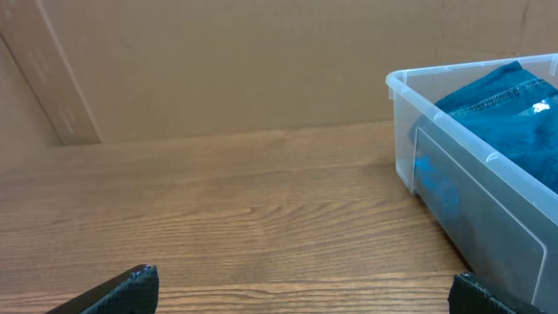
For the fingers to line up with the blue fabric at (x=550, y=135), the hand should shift 22.9 centimetres to the right.
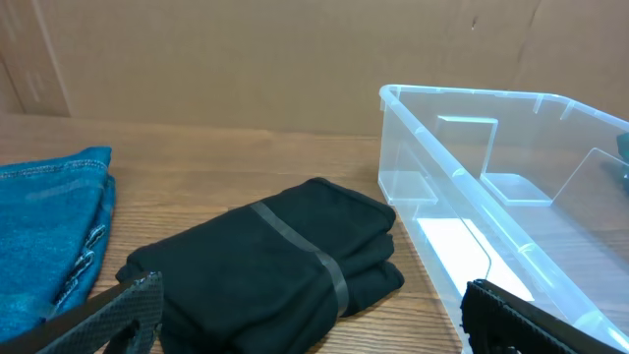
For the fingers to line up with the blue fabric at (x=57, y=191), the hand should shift 26.6 centimetres to the left.
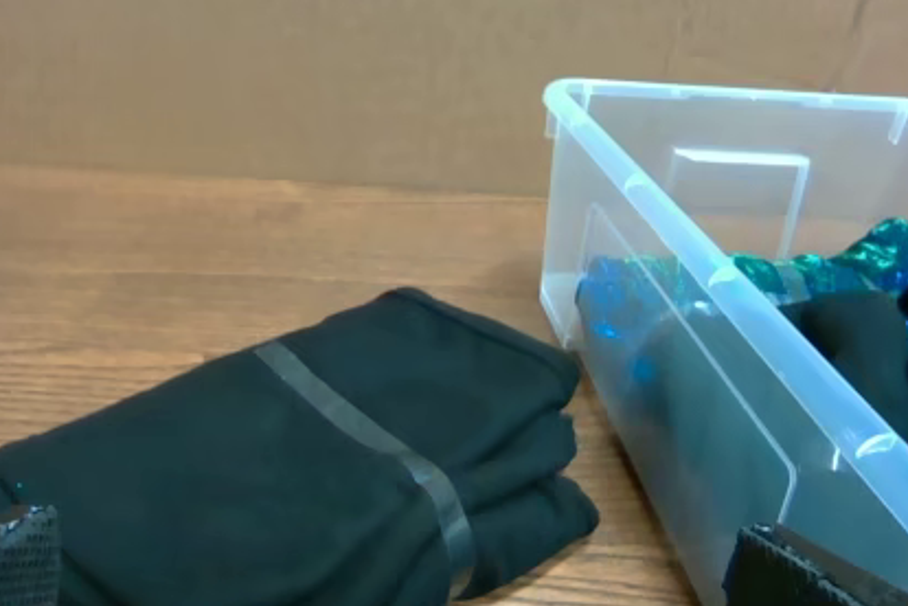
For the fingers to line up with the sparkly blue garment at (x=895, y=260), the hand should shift 29.7 centimetres to the right.
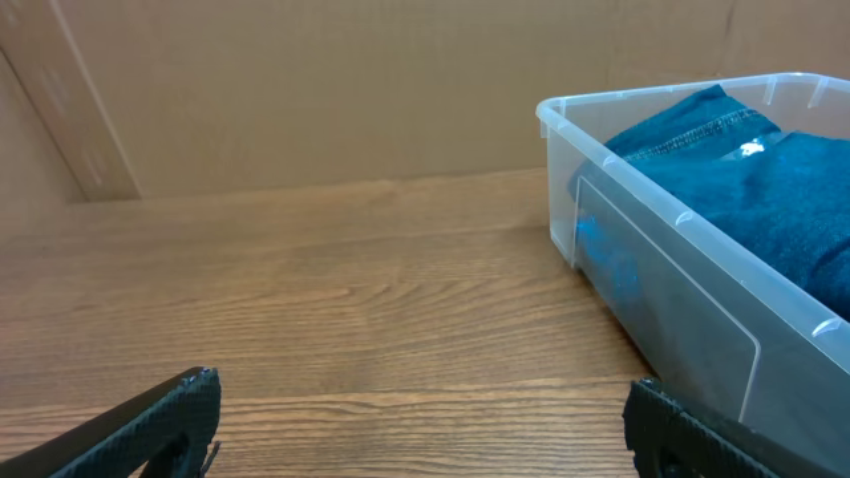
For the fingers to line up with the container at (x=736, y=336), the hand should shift 14.3 centimetres to the right.
